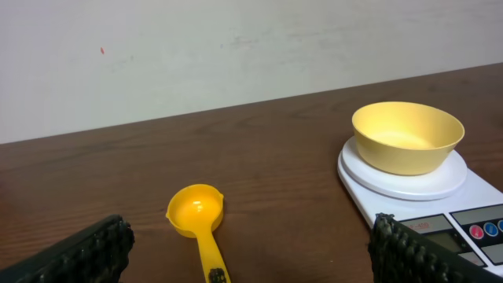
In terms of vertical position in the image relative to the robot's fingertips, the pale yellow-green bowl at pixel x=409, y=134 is further up.
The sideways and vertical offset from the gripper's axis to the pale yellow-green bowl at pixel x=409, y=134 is 21.4 centimeters right and 7.1 centimeters down.
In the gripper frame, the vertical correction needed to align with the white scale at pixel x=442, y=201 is 10.5 centimeters down.
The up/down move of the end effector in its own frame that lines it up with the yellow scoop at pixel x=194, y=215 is 14.3 centimeters down.
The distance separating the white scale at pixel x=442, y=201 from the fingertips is 27.2 centimeters.
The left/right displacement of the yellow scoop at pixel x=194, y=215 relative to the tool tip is 7.0 centimeters left.
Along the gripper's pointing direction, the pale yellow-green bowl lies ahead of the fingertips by 24.5 centimeters.
